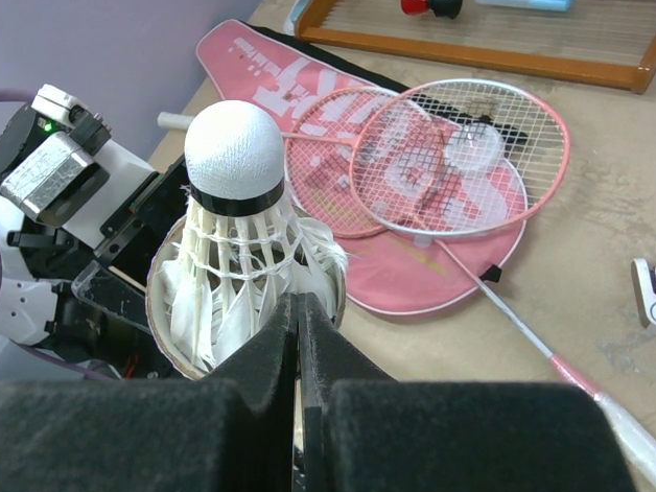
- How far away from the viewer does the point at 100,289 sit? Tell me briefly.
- About 0.25 metres from the camera.
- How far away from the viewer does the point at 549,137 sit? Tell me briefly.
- About 0.51 metres from the camera.
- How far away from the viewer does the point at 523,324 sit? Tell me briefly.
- About 0.44 metres from the camera.
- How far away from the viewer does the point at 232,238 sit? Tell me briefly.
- About 0.13 metres from the camera.
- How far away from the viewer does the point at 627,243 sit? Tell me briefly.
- About 0.44 metres from the camera.
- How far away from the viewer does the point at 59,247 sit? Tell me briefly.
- About 0.34 metres from the camera.
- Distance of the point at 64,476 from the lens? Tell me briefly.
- Approximately 0.03 metres.
